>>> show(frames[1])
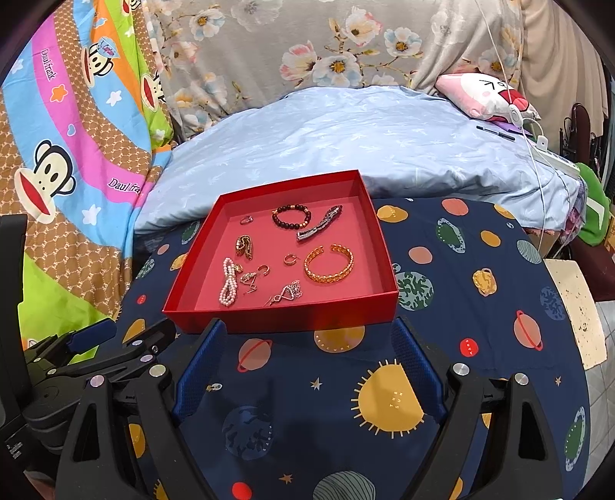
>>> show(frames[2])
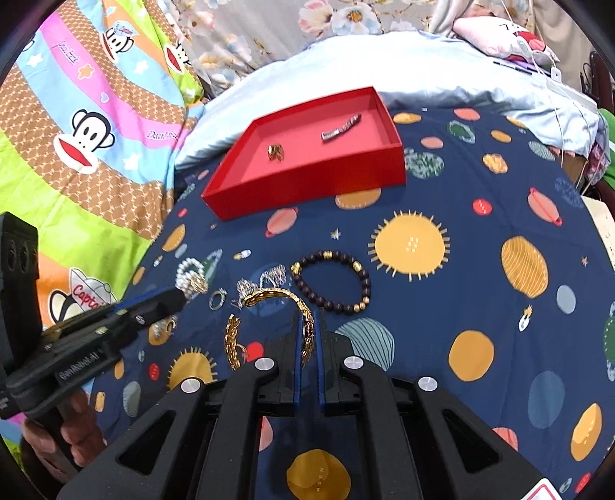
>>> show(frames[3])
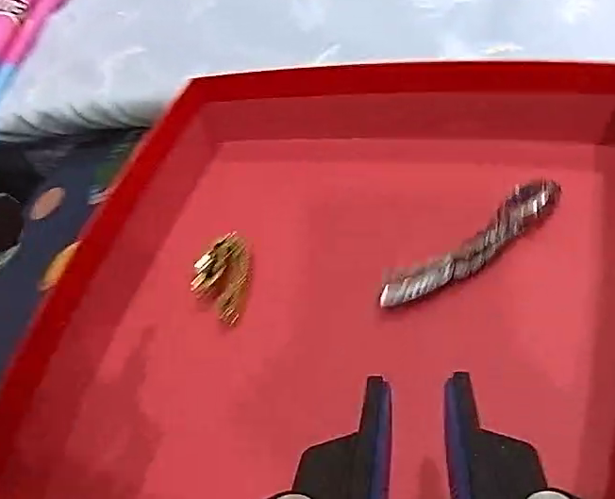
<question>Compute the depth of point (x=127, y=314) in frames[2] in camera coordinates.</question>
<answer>Maybe 108 mm.</answer>
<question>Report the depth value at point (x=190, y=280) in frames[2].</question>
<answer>Depth: 163 mm.</answer>
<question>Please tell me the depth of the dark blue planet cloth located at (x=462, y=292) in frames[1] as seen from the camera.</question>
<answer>It's 223 mm away.</answer>
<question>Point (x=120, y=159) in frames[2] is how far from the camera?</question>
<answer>It's 451 mm away.</answer>
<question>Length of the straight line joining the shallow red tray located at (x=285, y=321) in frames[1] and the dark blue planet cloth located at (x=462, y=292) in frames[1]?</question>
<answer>That's roughly 193 mm.</answer>
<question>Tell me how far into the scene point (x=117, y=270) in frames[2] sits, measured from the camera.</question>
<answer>369 mm, roughly.</answer>
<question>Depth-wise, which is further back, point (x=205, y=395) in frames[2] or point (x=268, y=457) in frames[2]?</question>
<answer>Farther: point (x=268, y=457) in frames[2]</answer>
